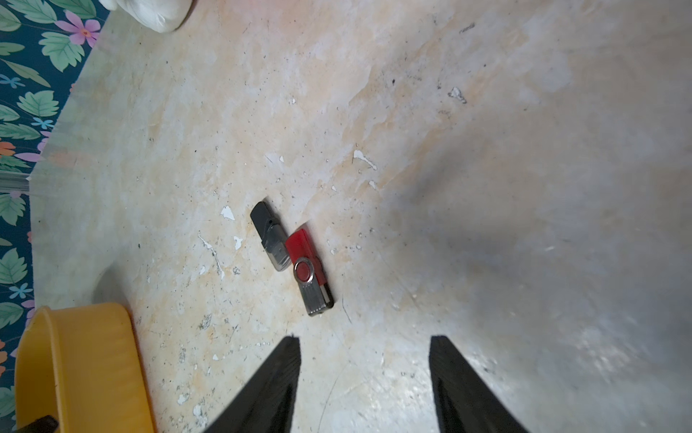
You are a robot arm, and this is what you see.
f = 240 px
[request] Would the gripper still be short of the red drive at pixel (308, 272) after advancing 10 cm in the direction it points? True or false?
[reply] False.
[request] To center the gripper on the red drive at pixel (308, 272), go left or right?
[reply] Left.
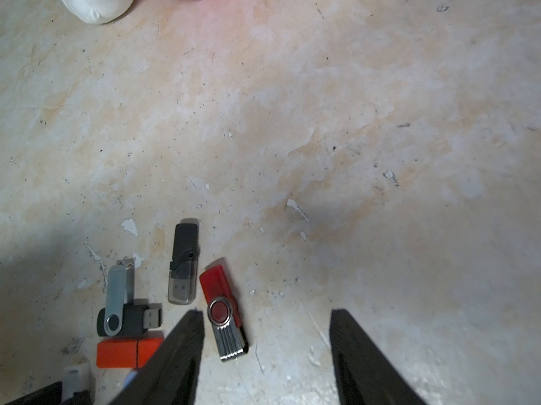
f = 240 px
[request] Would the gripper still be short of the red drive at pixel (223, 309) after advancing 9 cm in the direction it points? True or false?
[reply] False.
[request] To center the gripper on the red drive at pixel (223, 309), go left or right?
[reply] Left.
